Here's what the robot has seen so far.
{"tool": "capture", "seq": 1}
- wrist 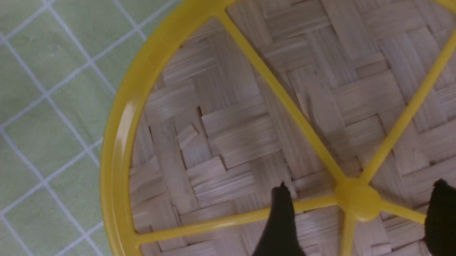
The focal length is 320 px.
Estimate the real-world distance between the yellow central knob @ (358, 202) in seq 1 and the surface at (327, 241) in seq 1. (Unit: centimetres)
2.7 centimetres.
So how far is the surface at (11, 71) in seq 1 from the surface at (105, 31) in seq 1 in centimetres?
6.2 centimetres.
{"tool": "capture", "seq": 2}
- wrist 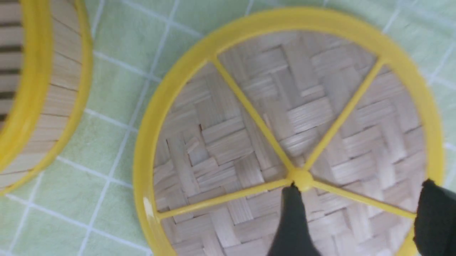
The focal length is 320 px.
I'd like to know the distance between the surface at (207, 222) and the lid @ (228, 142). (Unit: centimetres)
6.0 centimetres.
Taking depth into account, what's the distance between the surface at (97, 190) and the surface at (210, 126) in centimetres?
9.8 centimetres.
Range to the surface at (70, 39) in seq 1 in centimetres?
18.9 centimetres.
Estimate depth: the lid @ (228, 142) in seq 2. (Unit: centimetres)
23.2 centimetres.
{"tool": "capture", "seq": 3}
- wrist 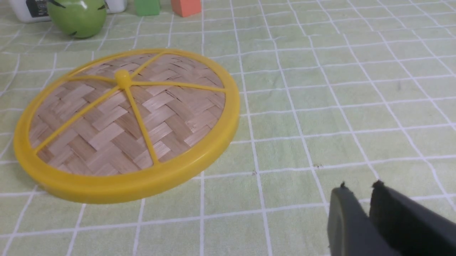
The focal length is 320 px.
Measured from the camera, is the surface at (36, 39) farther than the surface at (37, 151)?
Yes.
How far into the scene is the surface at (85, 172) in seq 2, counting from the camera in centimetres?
24.3 centimetres.
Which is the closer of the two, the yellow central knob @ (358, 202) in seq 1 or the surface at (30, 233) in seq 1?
The yellow central knob @ (358, 202) in seq 1.
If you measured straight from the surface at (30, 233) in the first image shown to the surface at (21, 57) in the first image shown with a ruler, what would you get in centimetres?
10.4 centimetres.
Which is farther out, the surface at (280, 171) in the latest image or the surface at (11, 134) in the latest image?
The surface at (11, 134) in the latest image.
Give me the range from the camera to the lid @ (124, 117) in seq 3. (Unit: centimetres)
30.4 centimetres.
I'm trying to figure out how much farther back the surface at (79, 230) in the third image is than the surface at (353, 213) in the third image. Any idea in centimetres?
15.0 centimetres.
